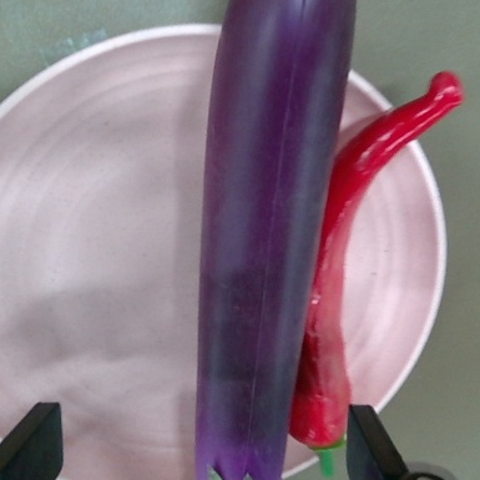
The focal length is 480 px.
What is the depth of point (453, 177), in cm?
22.2
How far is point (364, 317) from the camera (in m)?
0.224
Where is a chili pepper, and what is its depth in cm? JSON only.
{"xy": [321, 404], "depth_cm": 19.9}
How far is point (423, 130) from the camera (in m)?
0.175
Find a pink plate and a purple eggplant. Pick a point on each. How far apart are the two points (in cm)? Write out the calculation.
Pink plate: at (62, 244), depth: about 18.8 cm
Purple eggplant: at (284, 51), depth: about 12.6 cm
Gap across the image: about 9.6 cm
Depth gap = 18.8 - 12.6 = 6.2 cm
Straight-line distance = sqrt(gap across the image^2 + depth gap^2) = sqrt(9.6^2 + 6.2^2) = 11.4 cm
